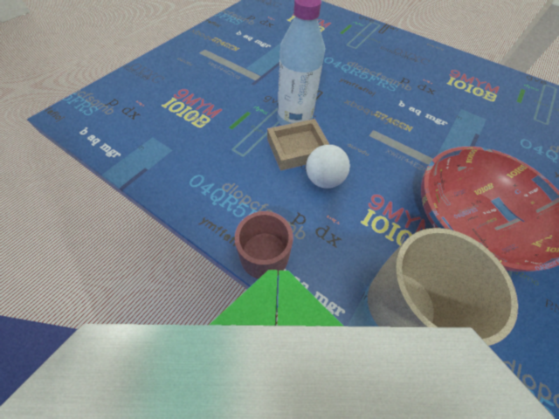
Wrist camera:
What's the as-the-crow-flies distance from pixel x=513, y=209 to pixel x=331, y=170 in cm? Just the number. 24.9
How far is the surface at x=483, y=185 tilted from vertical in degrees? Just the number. 56
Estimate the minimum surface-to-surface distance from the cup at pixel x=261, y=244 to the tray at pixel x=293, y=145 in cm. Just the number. 10.1
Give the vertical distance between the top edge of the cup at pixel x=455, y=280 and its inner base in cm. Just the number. 9.3
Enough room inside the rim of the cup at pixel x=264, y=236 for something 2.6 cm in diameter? Yes
